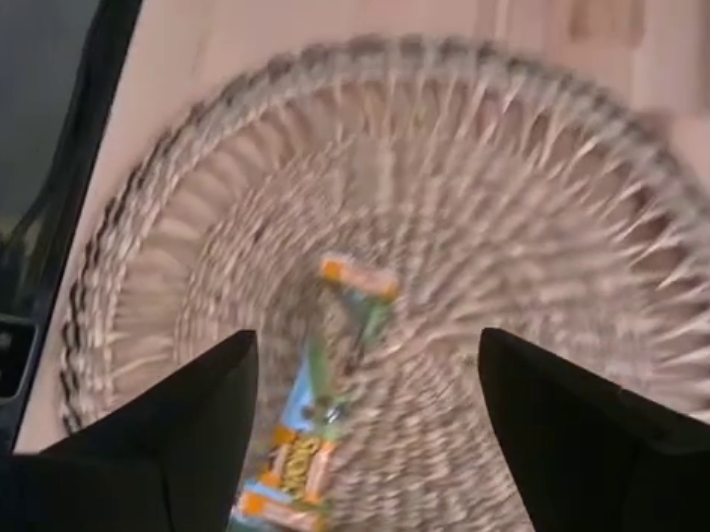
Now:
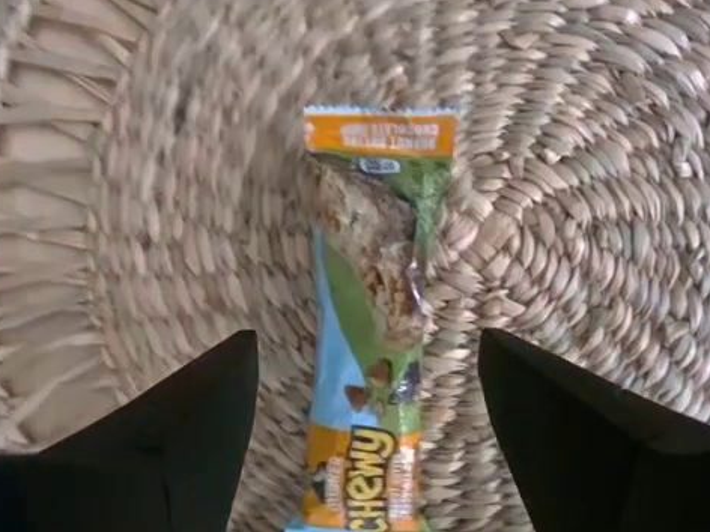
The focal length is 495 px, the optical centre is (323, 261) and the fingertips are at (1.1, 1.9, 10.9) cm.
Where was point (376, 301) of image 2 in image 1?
[330, 364]
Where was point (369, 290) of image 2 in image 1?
[328, 357]
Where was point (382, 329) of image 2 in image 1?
[330, 379]
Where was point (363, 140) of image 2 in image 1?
[350, 277]
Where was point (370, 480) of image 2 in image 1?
[300, 463]
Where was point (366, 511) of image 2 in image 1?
[293, 482]
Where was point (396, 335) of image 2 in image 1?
[337, 385]
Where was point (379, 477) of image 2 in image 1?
[306, 462]
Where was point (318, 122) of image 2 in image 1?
[330, 260]
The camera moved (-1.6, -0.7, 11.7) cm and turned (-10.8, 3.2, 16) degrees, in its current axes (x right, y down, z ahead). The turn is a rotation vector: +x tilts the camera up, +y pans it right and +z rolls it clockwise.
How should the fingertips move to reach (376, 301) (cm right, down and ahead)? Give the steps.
Match in image 1: (330, 364)
Lens distortion: small
Without the rotation = (330, 364) rotated by (10.8, -3.2, -16) degrees = (317, 268)
Shift in x = 317 - 376 = -59 px
Pixels from centre = 317 - 323 = -6 px
Depth = (focal length * move right - pixels from centre * move ahead) / shift = (495 * (-1.6) - (-6) * 11.7) / (-59) = (-792 - (-70.2)) / (-59) = -721.8 / (-59) = 12.2 cm
Right of the camera = (x - centre x) * depth / focal length = (376 - 323) * 12.2 / 495 = 1.3 cm
Down from the camera = (y - centre y) * depth / focal length = (301 - 261) * 12.2 / 495 = 1.0 cm
Offset = (right, down, depth) - fingertips = (1.3, 1.0, 12.2) - (1.1, 1.9, 10.9) = (0.2, -0.9, 1.3) cm
Between the fingers? no
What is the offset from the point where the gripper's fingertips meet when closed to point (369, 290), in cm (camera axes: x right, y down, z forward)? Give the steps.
Match in image 1: (328, 357)
Lens distortion: small
Without the rotation = (328, 357) rotated by (10.8, -3.2, -16) degrees = (314, 263)
Shift in x = 314 - 369 = -55 px
Pixels from centre = 314 - 323 = -9 px
Depth = (focal length * move right - pixels from centre * move ahead) / shift = (495 * (-1.6) - (-9) * 11.7) / (-55) = (-792 - (-105.3)) / (-55) = -686.7 / (-55) = 12.5 cm
Right of the camera = (x - centre x) * depth / focal length = (369 - 323) * 12.5 / 495 = 1.2 cm
Down from the camera = (y - centre y) * depth / focal length = (290 - 261) * 12.5 / 495 = 0.7 cm
Offset = (right, down, depth) - fingertips = (1.2, 0.7, 12.5) - (1.1, 1.9, 10.9) = (0.1, -1.2, 1.6) cm
Between the fingers? no
